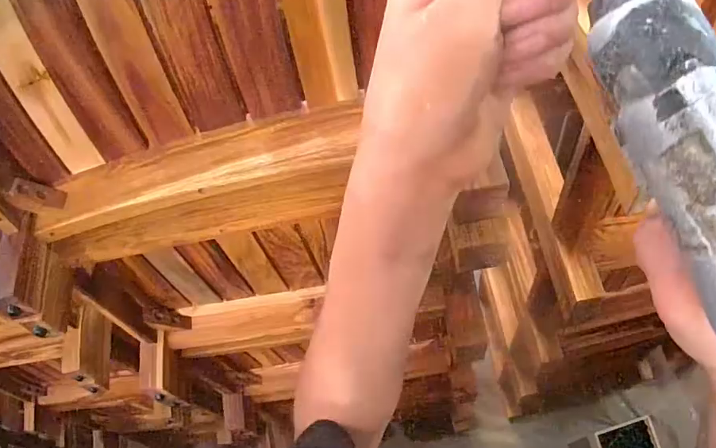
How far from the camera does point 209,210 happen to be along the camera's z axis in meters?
0.439

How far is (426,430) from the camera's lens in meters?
1.427

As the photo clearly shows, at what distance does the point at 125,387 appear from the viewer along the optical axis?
0.957 m

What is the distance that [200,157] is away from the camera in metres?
0.438

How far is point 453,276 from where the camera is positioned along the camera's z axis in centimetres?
59.9

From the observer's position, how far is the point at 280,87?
0.401 meters

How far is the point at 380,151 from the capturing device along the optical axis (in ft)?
0.603

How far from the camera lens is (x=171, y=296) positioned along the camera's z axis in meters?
0.659

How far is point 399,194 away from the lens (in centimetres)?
19.5
